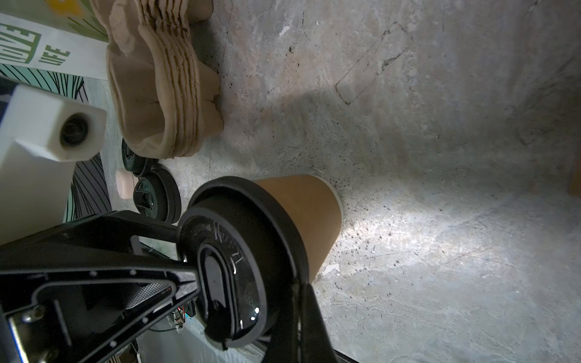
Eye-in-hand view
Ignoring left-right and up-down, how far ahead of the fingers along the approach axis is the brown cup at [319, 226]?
approx. 0.042 metres
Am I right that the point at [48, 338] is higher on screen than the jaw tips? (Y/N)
N
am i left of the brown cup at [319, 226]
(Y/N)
Y
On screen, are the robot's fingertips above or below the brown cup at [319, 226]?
below
